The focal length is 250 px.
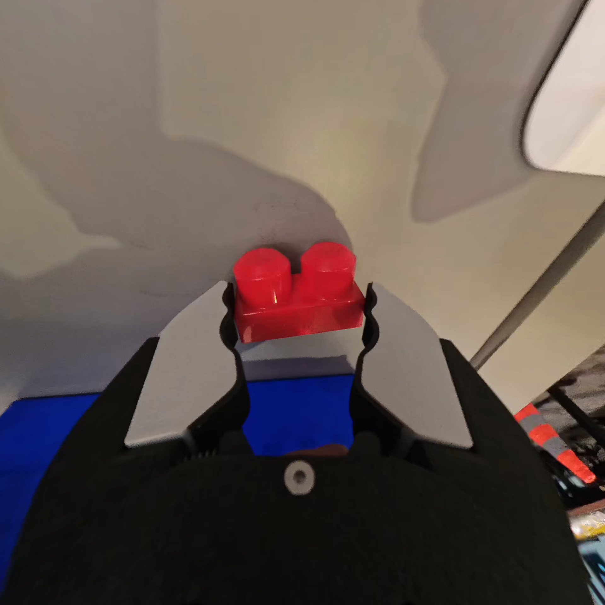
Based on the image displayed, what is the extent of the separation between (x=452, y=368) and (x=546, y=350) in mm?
302

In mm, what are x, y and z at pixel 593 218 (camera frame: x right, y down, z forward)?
(195, -56, 170)

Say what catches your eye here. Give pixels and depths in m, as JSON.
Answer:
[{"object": "red two-stud block", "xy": [297, 304], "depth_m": 0.121}]

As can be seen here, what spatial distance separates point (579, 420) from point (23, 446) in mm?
2916

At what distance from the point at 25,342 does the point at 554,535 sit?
0.238m

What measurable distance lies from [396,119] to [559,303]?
0.234 meters

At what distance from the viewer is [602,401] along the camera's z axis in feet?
9.111

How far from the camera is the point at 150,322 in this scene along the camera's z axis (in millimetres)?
161

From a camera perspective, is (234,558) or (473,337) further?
(473,337)

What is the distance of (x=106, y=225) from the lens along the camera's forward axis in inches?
4.71

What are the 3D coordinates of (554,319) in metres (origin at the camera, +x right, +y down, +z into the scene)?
(0.241, 0.017, 0.243)

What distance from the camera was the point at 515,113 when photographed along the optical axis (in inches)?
4.70

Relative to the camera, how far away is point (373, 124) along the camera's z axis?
0.112 meters

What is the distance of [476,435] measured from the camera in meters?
0.061

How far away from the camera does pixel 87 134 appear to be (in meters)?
0.097

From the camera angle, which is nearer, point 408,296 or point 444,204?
point 444,204

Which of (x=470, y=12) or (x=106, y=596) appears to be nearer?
(x=106, y=596)

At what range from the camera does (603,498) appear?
1576 millimetres
